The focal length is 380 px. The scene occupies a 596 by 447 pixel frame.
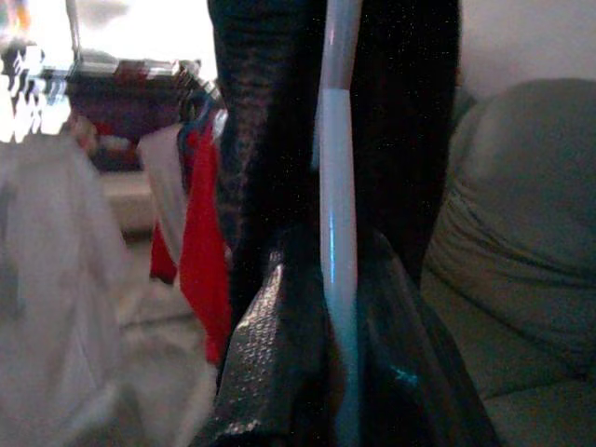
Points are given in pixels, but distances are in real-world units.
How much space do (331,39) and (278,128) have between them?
0.083 feet

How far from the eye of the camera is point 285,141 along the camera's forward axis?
3.85 inches

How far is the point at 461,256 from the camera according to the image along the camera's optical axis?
0.92 metres

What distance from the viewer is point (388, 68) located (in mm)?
100

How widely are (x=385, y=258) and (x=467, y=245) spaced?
3.068 feet

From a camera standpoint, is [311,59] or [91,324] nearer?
[311,59]

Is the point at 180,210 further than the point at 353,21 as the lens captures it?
Yes

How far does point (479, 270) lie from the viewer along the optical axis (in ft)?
2.86

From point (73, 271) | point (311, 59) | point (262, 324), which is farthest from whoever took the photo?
point (73, 271)

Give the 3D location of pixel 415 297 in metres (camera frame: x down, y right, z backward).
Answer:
(0.013, 0.021, -0.065)

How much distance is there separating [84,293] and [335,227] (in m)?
0.91

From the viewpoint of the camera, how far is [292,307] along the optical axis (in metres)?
0.06

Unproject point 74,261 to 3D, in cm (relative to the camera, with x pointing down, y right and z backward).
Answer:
(8.7, -47.5, -79.9)

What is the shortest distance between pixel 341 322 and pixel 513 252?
896 mm

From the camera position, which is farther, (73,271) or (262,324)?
(73,271)

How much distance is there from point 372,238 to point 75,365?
0.96 m

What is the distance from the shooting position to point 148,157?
33.59 inches

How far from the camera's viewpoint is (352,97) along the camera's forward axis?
0.314 feet

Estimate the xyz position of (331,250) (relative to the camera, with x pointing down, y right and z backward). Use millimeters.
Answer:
(6, 7, -71)

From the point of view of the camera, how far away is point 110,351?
3.013 ft

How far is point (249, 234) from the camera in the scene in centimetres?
10.1

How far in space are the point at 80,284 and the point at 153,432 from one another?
436 millimetres

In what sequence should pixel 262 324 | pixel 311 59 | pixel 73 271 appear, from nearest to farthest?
pixel 262 324
pixel 311 59
pixel 73 271
